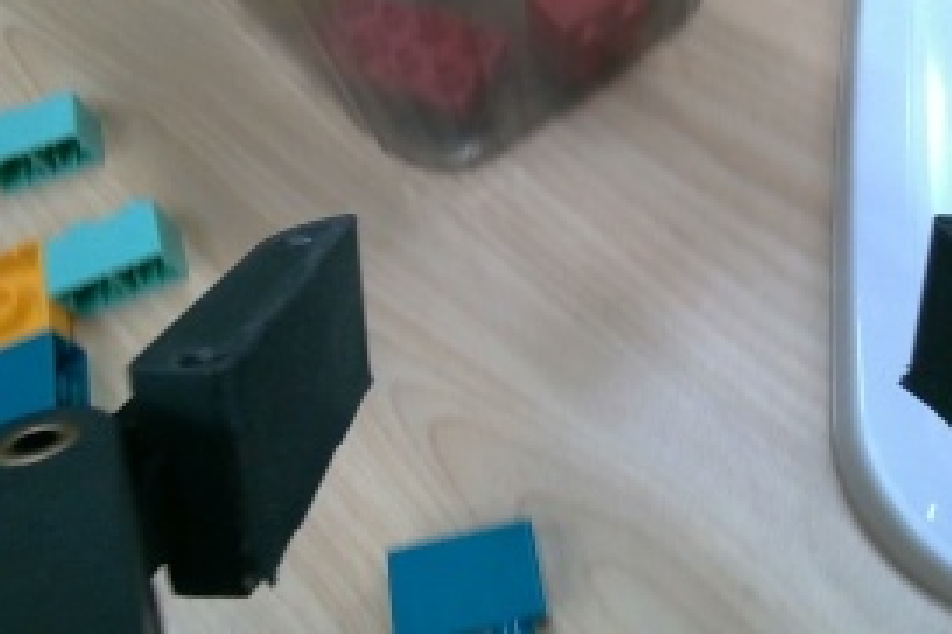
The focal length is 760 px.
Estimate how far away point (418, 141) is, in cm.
21.3
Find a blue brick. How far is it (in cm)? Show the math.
Position in the image: (463, 586)
Edges: (390, 576), (544, 576)
Size in pixels = 544 - 390 = 154 px
True size ≈ 3.3 cm
Distance = focal length · true size / size in pixels = 760 · 3.3 / 154 = 16.3 cm
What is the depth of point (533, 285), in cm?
21.1
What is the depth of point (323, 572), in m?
0.175
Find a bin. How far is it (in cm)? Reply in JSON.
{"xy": [453, 127], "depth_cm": 21.1}
